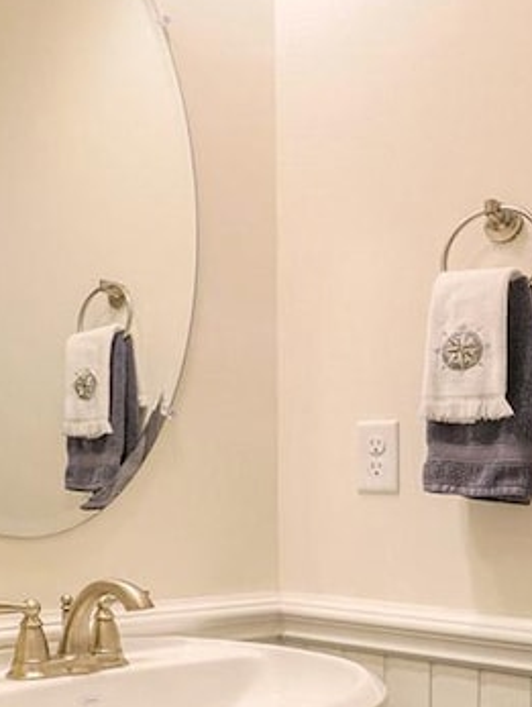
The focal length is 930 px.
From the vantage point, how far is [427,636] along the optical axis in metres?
1.32

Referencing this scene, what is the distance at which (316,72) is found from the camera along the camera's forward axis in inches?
65.4

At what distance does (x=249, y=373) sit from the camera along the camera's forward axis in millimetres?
1615

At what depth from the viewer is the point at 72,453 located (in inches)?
53.2

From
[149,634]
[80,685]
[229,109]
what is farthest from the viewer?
[229,109]

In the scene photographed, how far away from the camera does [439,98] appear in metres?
1.46

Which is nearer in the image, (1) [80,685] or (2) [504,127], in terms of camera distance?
(1) [80,685]

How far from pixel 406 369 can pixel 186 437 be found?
365mm

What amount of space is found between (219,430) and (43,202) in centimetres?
43

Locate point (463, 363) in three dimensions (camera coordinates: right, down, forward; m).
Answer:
(0.27, 0.01, 1.25)

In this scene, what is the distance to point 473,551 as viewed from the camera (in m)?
1.31

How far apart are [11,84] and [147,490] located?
57 cm

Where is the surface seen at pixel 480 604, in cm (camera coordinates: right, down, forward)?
(31, 36, 128)

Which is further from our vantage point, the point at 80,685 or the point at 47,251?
the point at 47,251

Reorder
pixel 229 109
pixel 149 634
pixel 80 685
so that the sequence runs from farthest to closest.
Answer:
pixel 229 109
pixel 149 634
pixel 80 685

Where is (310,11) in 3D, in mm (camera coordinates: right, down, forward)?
(84, -550, 1689)

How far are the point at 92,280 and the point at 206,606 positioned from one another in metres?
0.52

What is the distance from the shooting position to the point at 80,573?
1.32m

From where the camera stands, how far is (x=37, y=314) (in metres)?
1.35

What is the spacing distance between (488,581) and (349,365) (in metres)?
0.43

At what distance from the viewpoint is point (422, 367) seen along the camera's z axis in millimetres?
1401

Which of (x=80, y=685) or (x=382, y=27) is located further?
(x=382, y=27)

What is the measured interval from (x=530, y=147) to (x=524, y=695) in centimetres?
76
